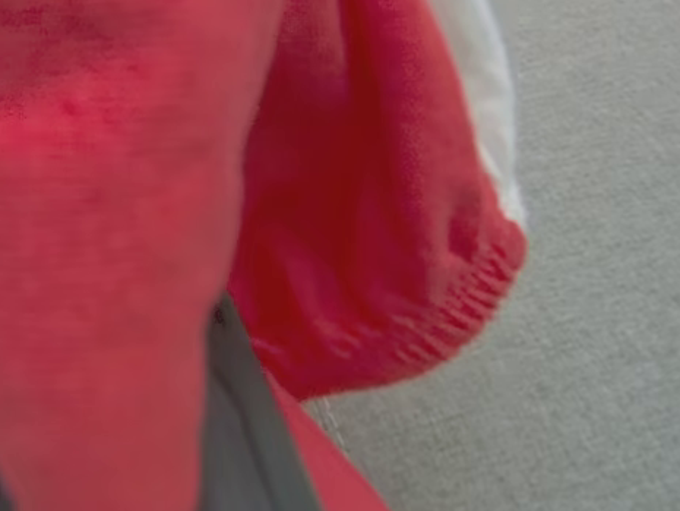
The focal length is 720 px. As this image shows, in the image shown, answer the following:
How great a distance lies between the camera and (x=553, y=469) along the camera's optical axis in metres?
0.233

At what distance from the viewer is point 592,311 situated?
264mm

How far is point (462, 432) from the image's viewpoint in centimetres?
24.1

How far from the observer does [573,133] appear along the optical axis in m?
0.320

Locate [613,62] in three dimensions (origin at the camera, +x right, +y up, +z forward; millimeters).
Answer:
(120, 88, 355)

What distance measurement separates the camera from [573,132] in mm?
322

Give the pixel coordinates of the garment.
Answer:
(87, 22)

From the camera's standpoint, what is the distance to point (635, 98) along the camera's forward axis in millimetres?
337

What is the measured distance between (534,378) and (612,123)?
0.130 metres

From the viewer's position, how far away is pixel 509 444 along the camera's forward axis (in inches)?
9.37

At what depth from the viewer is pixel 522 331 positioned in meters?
0.259

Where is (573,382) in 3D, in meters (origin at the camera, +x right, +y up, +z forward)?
(0.069, -0.038, 0.249)
